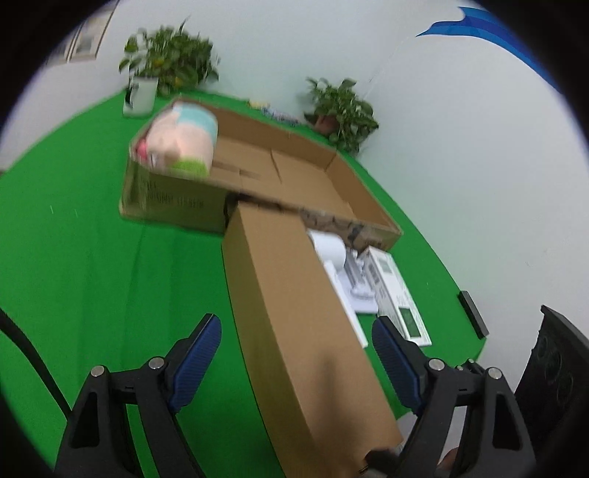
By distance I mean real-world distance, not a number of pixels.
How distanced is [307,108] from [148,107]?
3.259ft

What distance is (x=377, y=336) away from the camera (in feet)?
0.329

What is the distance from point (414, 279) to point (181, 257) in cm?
45.9

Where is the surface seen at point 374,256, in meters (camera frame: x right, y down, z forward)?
(0.126, 0.004, 0.348)

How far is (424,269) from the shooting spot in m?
0.530

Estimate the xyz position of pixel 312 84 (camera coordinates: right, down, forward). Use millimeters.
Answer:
(90, -970, 1018)

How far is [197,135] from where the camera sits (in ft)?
0.723

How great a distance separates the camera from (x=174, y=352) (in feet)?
0.245

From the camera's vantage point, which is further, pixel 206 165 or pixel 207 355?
pixel 206 165

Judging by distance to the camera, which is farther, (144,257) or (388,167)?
(388,167)

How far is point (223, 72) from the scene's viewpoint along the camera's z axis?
85.2 centimetres

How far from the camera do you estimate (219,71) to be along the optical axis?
0.839 metres

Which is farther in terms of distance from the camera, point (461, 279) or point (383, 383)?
point (461, 279)

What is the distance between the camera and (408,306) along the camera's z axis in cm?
29.6

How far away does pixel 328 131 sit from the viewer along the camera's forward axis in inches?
42.49

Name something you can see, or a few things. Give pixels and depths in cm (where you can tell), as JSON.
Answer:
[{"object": "white mug", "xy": [142, 94], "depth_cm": 34.7}, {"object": "open cardboard tray", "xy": [173, 199], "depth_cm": 19.3}, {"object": "green table", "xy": [74, 257]}, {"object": "plush toy", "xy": [184, 140], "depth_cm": 20.1}, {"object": "long brown box", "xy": [295, 313], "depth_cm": 16.0}]

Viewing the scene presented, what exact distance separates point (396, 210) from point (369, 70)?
37.71 inches

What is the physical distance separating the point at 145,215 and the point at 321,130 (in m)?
1.151
